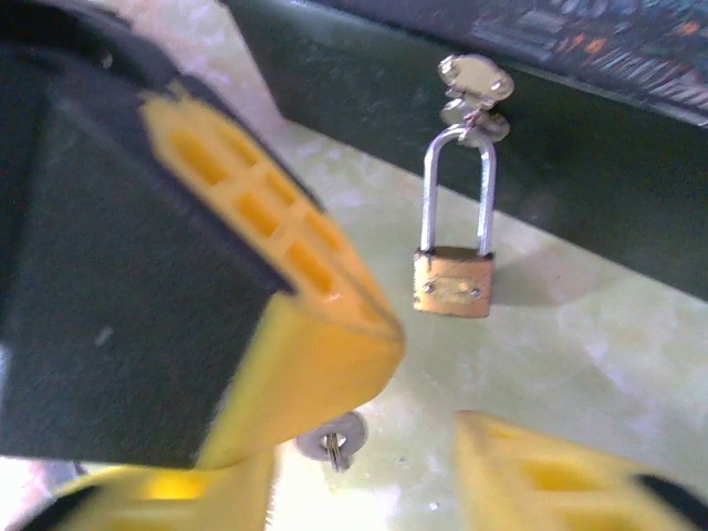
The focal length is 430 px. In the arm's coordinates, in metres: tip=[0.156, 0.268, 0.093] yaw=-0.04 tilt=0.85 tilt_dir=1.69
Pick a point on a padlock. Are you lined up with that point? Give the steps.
Padlock: pixel (454, 276)
Going straight down, the gripper lands at: (404, 440)
Error right in the picture ≈ 0.025 m
Error up in the picture ≈ 0.058 m
Picture right, in the arm's axes = (cos(yaw), sin(yaw)) = (cos(-0.04), sin(-0.04)) = (0.999, -0.040)
Picture up, in the arm's axes = (-sin(yaw), cos(yaw)) = (0.040, 0.999)
Move = error right · picture right + error up · picture up = 0.025 · (0.999, -0.040) + 0.058 · (0.040, 0.999) = (0.027, 0.057) m
Target = tip + move = (0.156, 0.268) + (0.027, 0.057) = (0.183, 0.325) m
Distance to move = √(0.027² + 0.057²) = 0.063 m
Lined up (within 0.02 m)? 0.063 ≥ 0.02, so no
